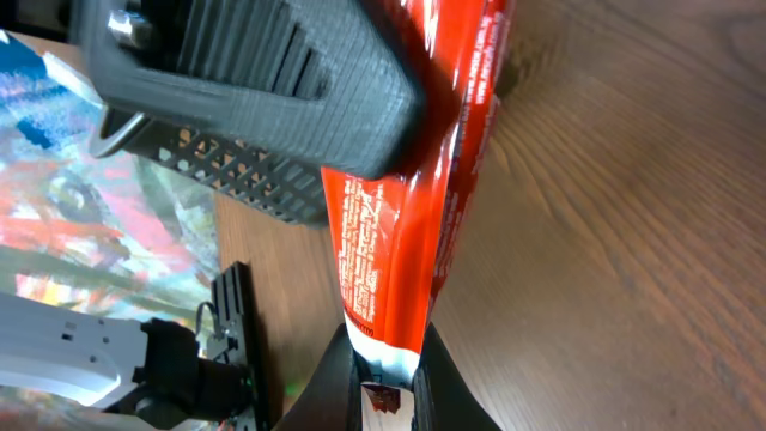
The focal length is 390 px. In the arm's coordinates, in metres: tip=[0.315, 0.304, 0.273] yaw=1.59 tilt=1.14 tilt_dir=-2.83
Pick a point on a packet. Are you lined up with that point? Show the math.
Packet: pixel (397, 214)
Spot straight below the gripper: (378, 356)
Gap right in the image ≈ 0.027 m
Gap up in the image ≈ 0.009 m
Image right, in the arm's axes = (cos(yaw), sin(yaw)) = (cos(1.59), sin(1.59)) = (-0.019, 1.000)
Image up, in the arm's axes = (-sin(yaw), cos(yaw)) = (-1.000, -0.019)
Move = gap right × image right + gap up × image up = 0.027 × (-0.019, 1.000) + 0.009 × (-1.000, -0.019) = (-0.010, 0.027) m
Goal = tip + move = (0.315, 0.304) + (-0.010, 0.027) = (0.305, 0.331) m
Length of the move = √((-0.010)² + 0.027²) = 0.029 m
Lined up (within 0.02 m)? 0.029 ≥ 0.02, so no
